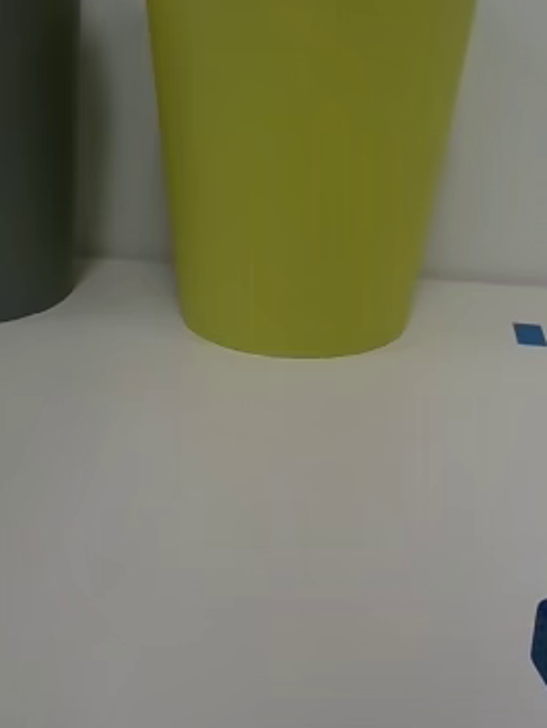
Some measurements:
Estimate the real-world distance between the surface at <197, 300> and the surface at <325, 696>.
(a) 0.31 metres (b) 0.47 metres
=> a
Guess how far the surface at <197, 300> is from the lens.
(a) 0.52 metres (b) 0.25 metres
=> a
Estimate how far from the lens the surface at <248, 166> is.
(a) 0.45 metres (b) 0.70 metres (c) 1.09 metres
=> a
